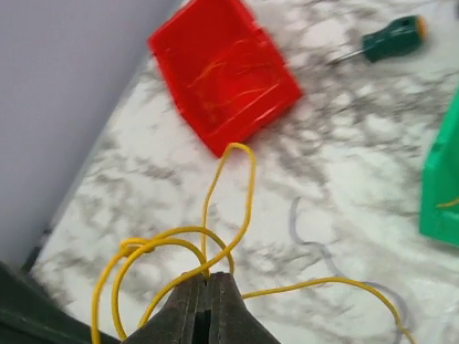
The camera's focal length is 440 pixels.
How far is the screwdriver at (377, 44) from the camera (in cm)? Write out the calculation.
True size ≈ 10.1 cm
Opposite edges: (330, 60), (424, 29)
Size in the image = √((424 − 330)² + (60 − 29)²) = 99 px
Distance from the camera = focal length × true size ÷ size in the image = 440 × 10.1 ÷ 99 = 44.9 cm
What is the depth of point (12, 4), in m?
0.55
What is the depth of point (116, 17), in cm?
65.1
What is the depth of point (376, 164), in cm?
41.6
